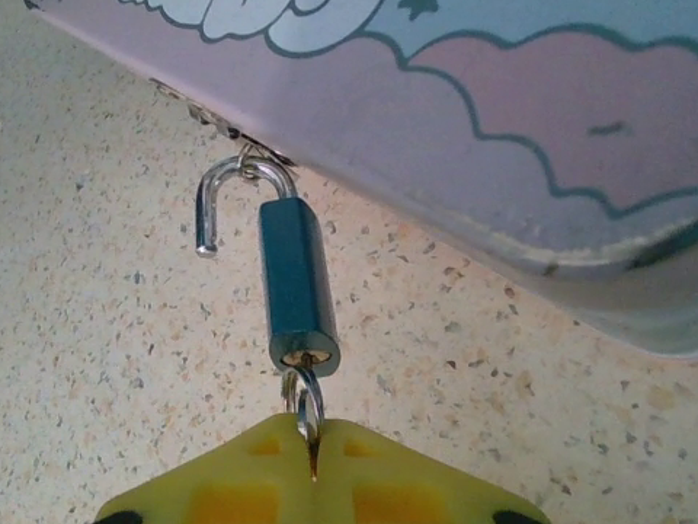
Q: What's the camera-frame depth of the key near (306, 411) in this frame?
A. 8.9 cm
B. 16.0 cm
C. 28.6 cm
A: A. 8.9 cm
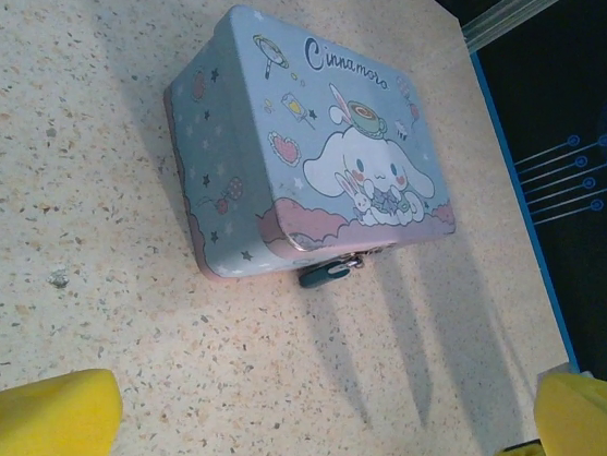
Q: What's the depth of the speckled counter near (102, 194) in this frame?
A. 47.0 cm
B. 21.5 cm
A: B. 21.5 cm
